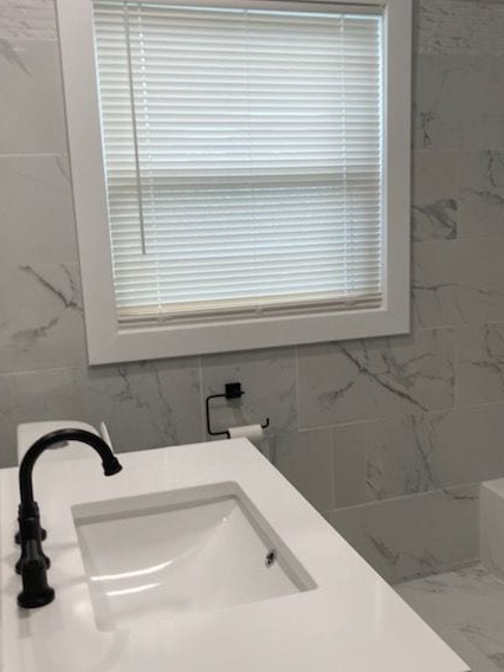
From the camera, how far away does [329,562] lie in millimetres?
1199

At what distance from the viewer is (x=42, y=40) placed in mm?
1938

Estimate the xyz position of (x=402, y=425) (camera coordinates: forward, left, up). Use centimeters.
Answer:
(253, -57, -34)

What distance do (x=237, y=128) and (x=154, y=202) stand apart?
363mm

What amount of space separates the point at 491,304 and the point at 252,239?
978mm

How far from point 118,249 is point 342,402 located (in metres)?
0.95

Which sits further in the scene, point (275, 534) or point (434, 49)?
point (434, 49)

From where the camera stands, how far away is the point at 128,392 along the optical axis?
2213 mm

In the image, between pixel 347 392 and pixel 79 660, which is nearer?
pixel 79 660

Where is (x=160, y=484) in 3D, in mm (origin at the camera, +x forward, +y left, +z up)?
(1587, 210, -342)

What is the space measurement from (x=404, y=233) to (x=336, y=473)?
902mm

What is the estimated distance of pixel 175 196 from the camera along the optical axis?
2.17 meters

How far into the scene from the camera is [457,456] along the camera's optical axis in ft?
8.66

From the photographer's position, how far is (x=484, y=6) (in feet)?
7.67

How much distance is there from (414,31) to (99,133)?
1126 mm

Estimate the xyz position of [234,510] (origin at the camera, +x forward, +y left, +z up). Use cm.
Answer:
(154, 4, -39)

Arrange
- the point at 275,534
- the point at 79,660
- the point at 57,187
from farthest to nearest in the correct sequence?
the point at 57,187
the point at 275,534
the point at 79,660

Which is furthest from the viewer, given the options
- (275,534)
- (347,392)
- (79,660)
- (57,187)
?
(347,392)

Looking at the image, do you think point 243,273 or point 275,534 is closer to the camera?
point 275,534

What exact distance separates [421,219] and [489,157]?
0.36 meters

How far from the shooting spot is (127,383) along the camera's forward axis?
2.21 m

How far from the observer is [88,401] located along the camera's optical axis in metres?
2.18

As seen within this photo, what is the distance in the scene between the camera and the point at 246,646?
1002 mm
